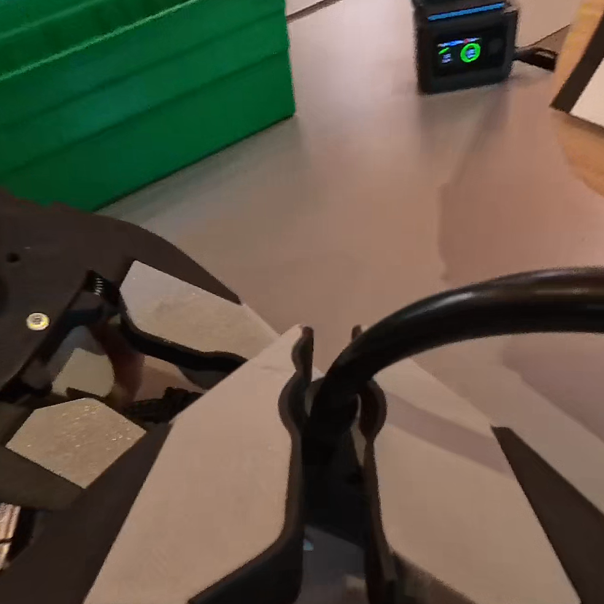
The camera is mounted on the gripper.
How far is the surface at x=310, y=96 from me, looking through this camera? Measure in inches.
18.7 inches
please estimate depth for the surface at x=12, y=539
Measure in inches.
8.5 inches
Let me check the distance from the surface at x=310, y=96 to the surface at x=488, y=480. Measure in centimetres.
45.0 centimetres
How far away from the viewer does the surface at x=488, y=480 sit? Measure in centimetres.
7.8 centimetres
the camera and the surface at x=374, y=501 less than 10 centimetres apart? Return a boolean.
true
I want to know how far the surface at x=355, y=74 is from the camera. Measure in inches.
19.2 inches
